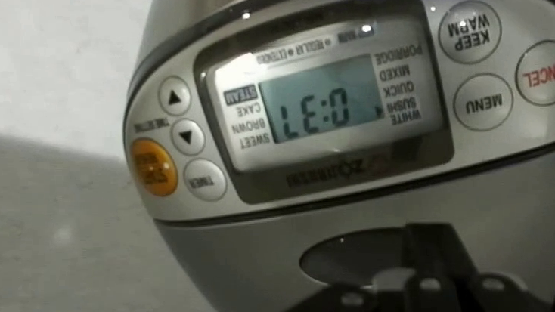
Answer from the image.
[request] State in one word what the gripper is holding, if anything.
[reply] nothing
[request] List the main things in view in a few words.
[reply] rice cooker, control panel, display, buttons, black gripper
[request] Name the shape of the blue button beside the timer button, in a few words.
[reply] that button is orange, not blue; it's round
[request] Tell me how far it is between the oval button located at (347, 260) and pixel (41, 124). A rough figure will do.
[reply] Approximately 13 inches
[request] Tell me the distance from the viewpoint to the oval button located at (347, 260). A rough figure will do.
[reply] Approximately 9 inches
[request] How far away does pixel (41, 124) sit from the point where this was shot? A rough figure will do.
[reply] Approximately 18 inches
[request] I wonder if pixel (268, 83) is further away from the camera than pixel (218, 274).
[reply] No
